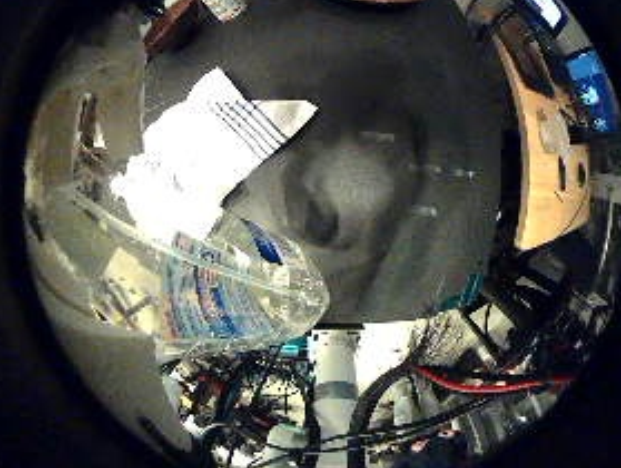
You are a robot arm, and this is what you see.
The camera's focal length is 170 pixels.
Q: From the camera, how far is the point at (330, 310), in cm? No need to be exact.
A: 29 cm
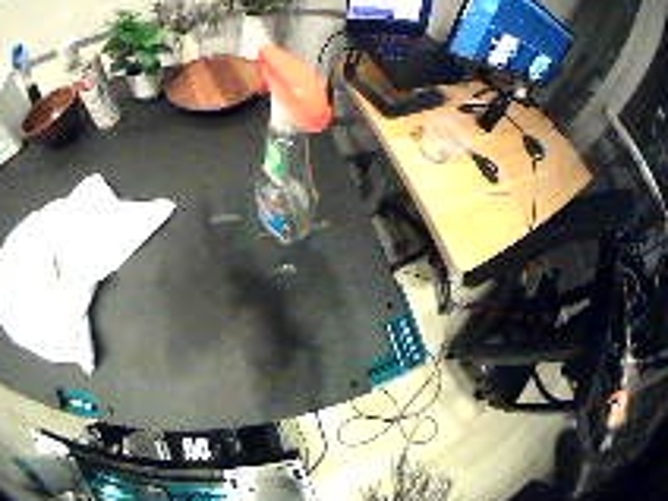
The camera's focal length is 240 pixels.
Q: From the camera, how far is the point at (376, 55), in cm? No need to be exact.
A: 44 cm
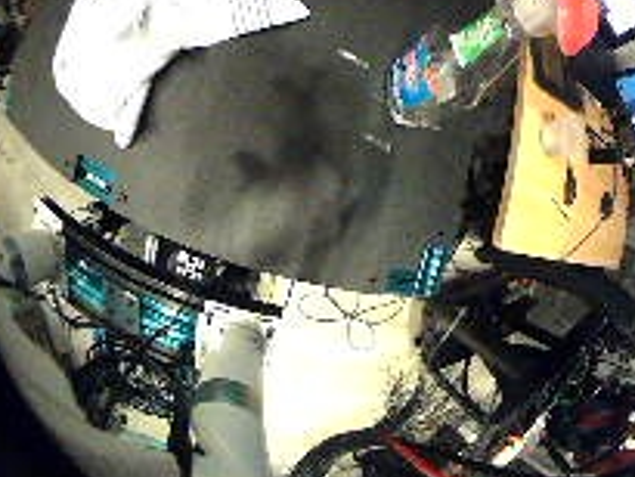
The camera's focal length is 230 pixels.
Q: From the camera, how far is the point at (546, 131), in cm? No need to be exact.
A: 32 cm
